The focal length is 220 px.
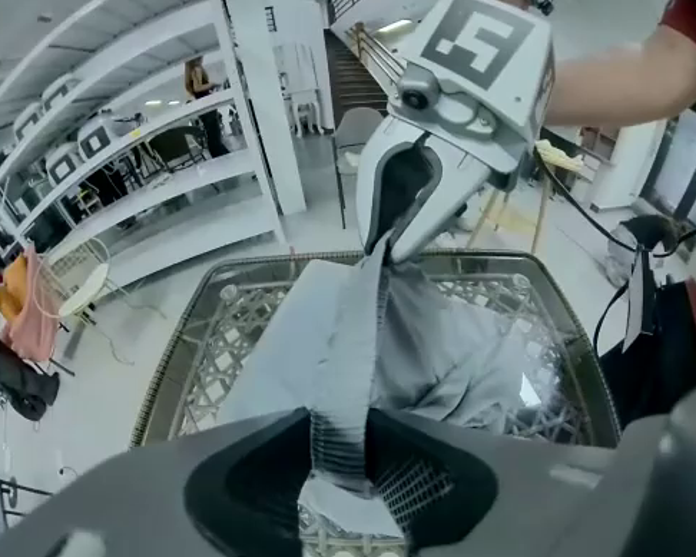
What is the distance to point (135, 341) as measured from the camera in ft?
3.233

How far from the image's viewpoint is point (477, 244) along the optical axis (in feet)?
4.784

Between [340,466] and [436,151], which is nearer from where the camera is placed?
[340,466]

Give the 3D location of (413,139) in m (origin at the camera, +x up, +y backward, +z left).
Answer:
(0.101, -0.144, -0.048)

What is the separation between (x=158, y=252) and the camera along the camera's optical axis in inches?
57.79

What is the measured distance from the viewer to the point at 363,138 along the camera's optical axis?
1.530 metres

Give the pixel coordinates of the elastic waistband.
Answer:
[355,357]

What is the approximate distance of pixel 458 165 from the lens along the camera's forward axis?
0.423ft

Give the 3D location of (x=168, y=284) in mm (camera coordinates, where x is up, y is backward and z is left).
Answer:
(-8, -1326, 1345)

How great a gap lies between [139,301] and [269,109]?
1.735 m

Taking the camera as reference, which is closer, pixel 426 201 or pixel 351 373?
pixel 351 373

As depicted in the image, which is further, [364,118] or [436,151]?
[364,118]

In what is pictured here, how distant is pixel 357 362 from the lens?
0.103 metres

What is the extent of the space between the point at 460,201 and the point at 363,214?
0.242ft

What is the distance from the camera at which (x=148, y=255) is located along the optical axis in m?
1.458

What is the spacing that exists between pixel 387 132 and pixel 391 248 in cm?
9.2

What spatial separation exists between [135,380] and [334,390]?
4.883 ft

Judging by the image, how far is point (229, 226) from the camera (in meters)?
1.601
